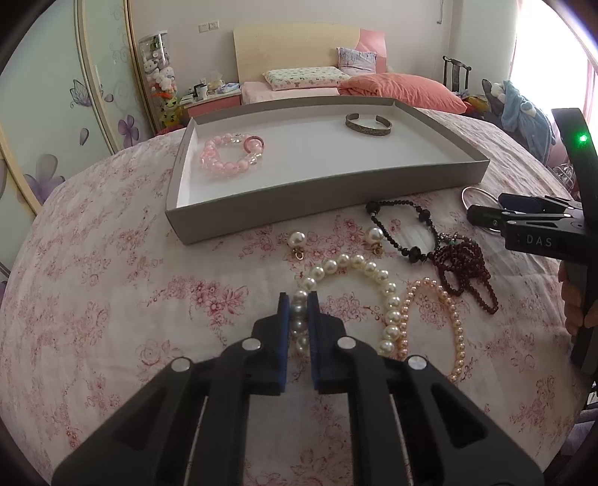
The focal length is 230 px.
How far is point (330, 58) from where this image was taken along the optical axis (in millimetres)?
1598

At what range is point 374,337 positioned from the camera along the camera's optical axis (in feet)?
0.374

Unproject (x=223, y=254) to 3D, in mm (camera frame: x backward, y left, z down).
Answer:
(-152, 51, 7)

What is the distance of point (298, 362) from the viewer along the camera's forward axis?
0.107 m

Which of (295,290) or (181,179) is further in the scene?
(181,179)

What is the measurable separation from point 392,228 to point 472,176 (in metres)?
0.140

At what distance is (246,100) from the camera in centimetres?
140.7

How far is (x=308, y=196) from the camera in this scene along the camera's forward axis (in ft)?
0.508

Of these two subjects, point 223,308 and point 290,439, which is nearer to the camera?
point 290,439

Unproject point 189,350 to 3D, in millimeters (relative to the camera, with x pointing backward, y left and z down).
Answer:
(-110, 61, 60)

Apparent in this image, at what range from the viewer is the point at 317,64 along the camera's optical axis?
162.4cm

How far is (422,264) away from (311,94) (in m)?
1.556

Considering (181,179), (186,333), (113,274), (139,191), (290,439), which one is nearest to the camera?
(290,439)

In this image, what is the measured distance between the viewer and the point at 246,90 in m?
1.458

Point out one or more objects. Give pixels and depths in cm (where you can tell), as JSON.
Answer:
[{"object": "bed", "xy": [112, 307], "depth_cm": 12.2}, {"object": "pink bead bracelet", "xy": [228, 157]}, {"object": "grey tray", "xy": [318, 194], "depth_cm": 15.6}, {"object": "metal cuff", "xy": [368, 123]}, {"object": "white pearl bracelet", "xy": [374, 284]}]

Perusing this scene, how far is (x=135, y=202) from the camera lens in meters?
0.196

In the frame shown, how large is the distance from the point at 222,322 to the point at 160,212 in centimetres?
12.6

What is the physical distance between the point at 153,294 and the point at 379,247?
0.516ft
